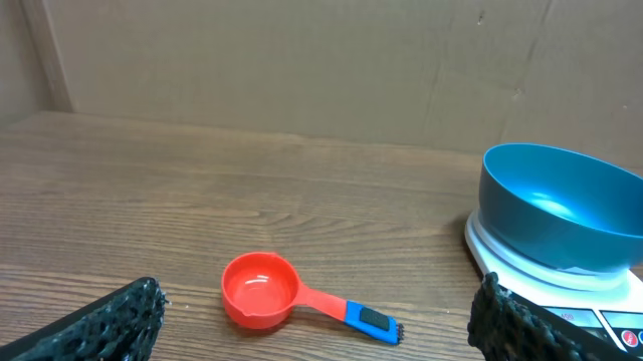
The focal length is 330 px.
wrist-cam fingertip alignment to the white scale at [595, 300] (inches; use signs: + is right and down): [+9.6, +6.0]
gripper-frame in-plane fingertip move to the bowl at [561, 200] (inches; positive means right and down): [+11.0, +4.5]
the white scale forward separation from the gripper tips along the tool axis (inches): 5.6
